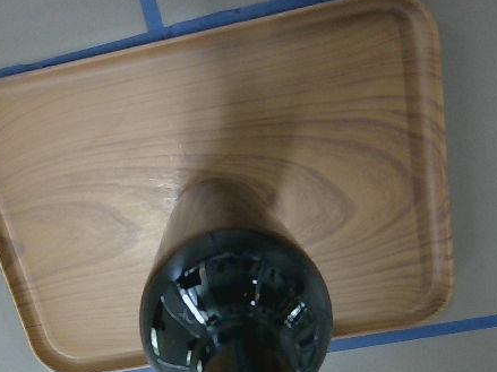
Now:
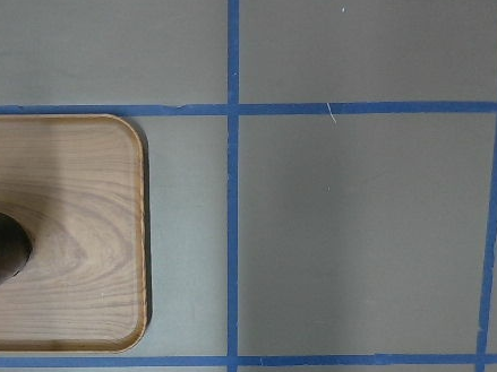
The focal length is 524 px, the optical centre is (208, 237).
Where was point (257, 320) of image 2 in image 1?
out of view
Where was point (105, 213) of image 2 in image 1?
[378, 142]
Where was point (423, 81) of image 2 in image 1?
out of view
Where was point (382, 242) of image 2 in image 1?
out of view
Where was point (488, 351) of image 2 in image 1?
out of view
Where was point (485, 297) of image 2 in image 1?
out of view
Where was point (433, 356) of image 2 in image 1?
out of view
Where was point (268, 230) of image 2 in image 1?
out of view
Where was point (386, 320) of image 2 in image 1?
out of view
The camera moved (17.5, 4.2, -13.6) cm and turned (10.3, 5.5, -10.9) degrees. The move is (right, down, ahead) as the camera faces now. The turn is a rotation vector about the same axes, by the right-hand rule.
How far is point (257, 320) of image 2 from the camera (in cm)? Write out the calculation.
In image 1: out of view, so can't triangulate
Depth by eye ≈ 50.3 cm
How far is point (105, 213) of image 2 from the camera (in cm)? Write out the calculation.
In image 1: (378, 142)
Lens distortion: small
With the camera's turn undone = (378, 142) rotated by (-10.3, -5.5, 10.9) degrees = (328, 266)
Parallax in x = 328 - 105 = 223 px
Pixels from centre = 328 - 208 = 120 px
Depth = (focal length × move right - pixels from centre × move ahead) / parallax = (524 × 17.5 - 120 × (-13.6)) / 223 = (9170 - (-1632)) / 223 = 10802 / 223 = 48.4 cm
